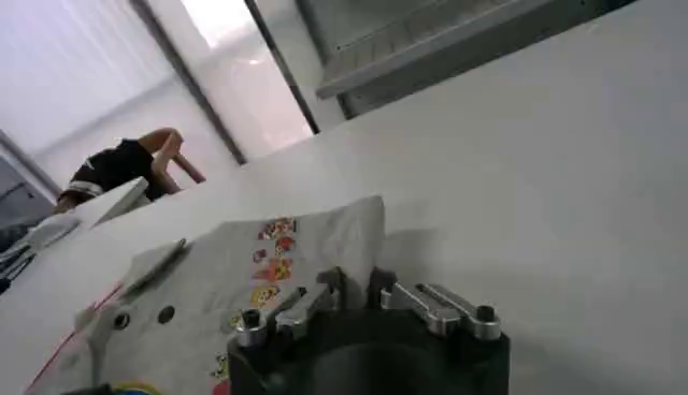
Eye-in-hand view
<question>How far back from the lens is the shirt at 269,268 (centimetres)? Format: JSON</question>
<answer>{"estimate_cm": 25.7}</answer>
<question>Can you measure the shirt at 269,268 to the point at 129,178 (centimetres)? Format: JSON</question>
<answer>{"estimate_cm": 173.4}</answer>
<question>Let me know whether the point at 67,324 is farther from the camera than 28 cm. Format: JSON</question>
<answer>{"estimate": true}</answer>
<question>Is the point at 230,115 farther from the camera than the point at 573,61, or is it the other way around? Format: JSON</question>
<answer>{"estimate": "point at 230,115"}</answer>
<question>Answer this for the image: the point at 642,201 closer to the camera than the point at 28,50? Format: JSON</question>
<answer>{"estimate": true}</answer>
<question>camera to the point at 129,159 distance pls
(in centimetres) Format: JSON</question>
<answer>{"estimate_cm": 167.2}</answer>
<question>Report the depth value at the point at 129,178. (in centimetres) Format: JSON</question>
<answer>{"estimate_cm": 167.7}</answer>
